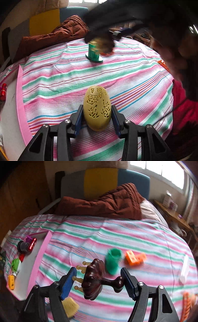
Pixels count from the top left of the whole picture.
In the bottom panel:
- depth from camera for the dark brown wooden massager at (94, 280)
- 8.3 centimeters.
- Would the green stand at (113, 261) be farther from the viewpoint than the pink-rimmed white tray at (41, 258)? Yes or no?
- No.
- Could you estimate how far the brown quilt at (105, 202) is from the camera?
- 32.5 centimeters.
- the orange block at (134, 257) further from lens than pixel (39, 241)
Yes or no?
- No.
